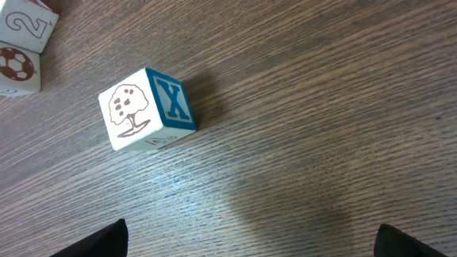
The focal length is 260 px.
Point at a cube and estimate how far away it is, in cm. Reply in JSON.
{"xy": [145, 107], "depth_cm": 11.5}
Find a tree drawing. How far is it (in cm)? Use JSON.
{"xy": [128, 101], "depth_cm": 11.8}
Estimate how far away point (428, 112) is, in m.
0.107
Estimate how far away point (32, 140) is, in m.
0.184
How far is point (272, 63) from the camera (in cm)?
12.9
